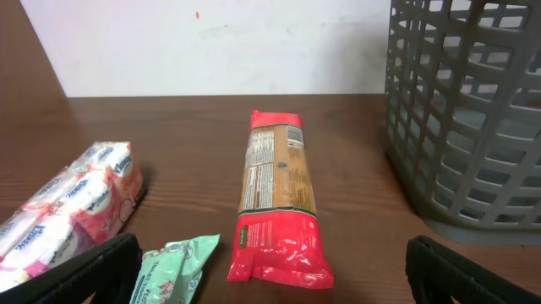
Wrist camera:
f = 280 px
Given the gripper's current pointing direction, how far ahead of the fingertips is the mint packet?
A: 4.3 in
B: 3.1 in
B: 3.1 in
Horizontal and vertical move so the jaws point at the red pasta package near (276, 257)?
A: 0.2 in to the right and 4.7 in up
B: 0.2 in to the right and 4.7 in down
B: 0.2 in to the right and 4.7 in down
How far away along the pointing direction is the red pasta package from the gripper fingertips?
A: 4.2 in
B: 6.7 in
A: 4.2 in
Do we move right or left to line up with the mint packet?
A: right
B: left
B: left
